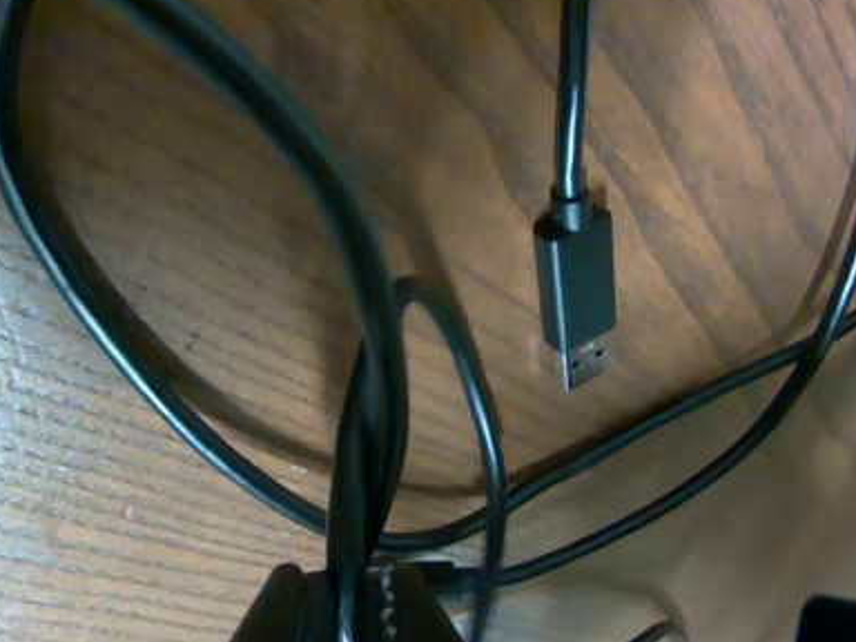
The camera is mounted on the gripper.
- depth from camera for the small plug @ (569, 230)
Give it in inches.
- 5.4 in
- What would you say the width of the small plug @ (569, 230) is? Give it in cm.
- 1.6 cm
